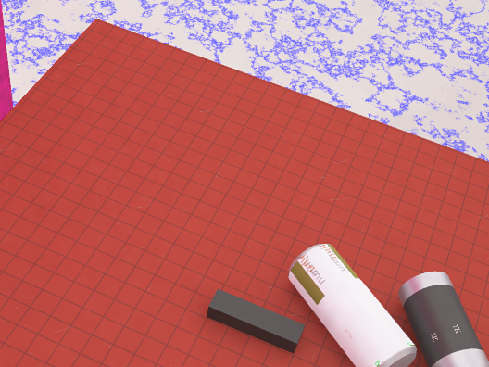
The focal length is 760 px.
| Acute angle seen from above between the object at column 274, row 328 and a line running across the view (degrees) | 21 |
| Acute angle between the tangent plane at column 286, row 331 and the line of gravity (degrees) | 90 |
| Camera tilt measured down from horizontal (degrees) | 47 |
